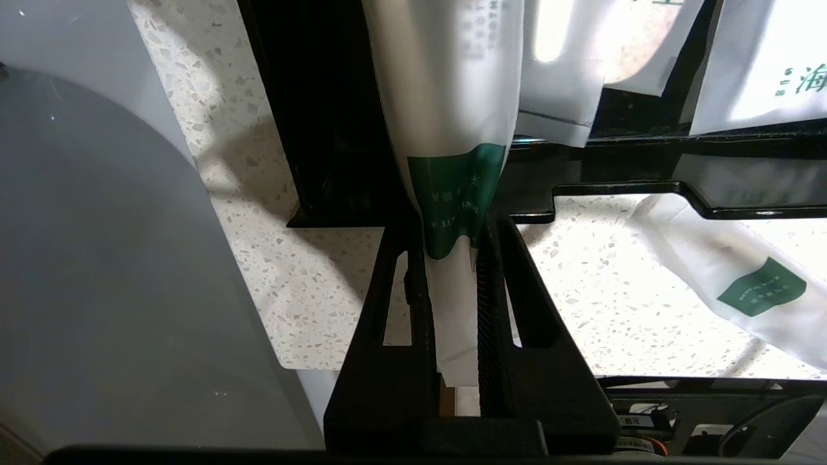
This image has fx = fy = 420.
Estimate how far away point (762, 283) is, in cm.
19.1
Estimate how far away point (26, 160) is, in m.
0.87
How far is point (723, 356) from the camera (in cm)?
23.8
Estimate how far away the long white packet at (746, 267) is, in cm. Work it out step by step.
True size ≈ 4.0 cm
Edges: (715, 313), (765, 241)
Size in pixels = √((765 - 715)² + (313 - 241)²) = 88 px
Distance from the camera = focal length × true size / size in pixels = 420 × 4.0 / 88 = 19.1 cm
